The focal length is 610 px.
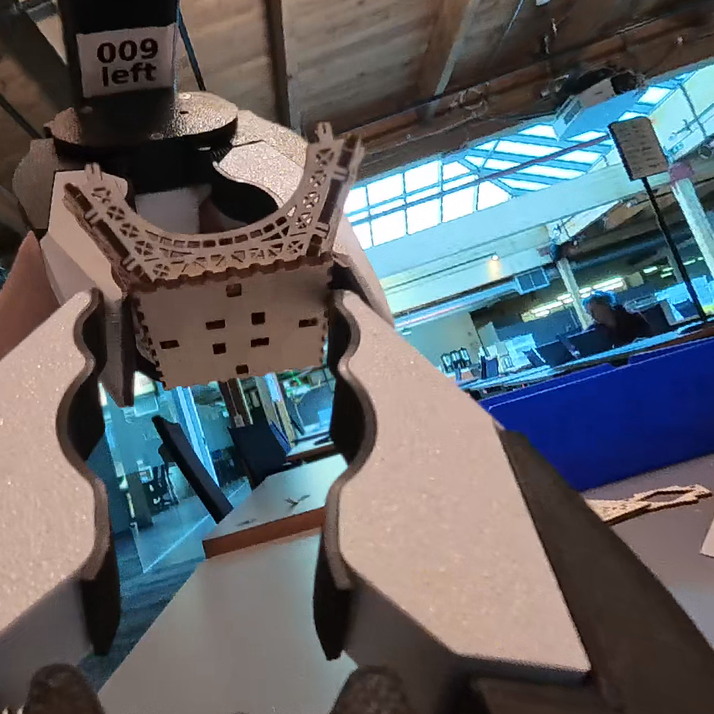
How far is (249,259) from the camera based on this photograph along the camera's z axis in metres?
0.136

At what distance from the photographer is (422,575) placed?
74 millimetres

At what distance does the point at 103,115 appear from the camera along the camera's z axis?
0.724 ft

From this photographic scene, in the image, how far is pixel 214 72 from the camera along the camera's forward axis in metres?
4.139

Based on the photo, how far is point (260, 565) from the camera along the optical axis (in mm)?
704

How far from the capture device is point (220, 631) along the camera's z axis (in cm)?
48.6

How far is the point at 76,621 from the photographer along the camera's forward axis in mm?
66
